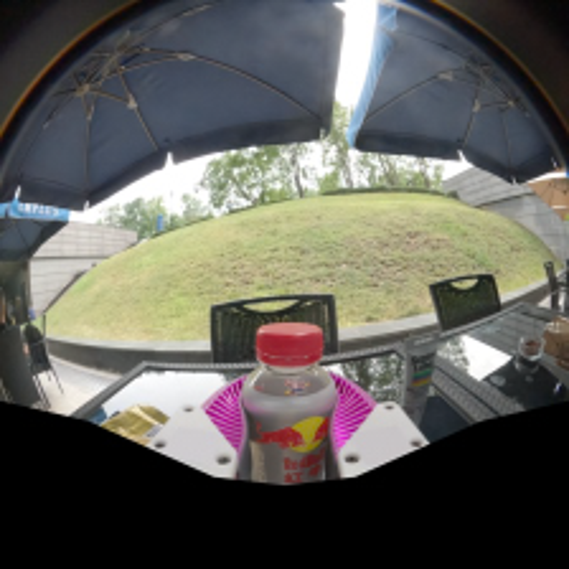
depth order point [285, 176] vs point [394, 148] - farther: point [285, 176]
camera-to-point [379, 367] distance: 46 cm
point [115, 181] to the grassy mound at [306, 255] straight line: 287 cm
